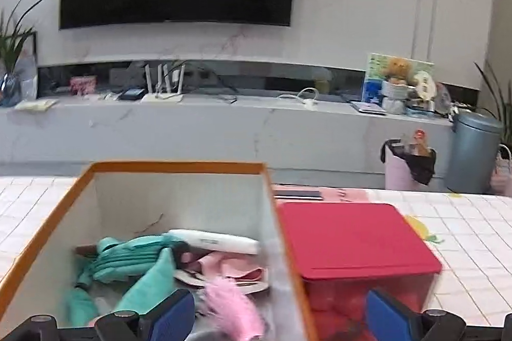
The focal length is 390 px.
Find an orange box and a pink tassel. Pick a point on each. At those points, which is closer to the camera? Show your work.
Orange box: pixel (37, 268), depth ≈ 28.0 cm
Pink tassel: pixel (234, 308), depth ≈ 33.1 cm
Comparison: 28.0 < 33.1
Closer: orange box
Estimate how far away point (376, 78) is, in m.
1.929
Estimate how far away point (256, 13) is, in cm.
168.4
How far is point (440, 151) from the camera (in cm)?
186.1
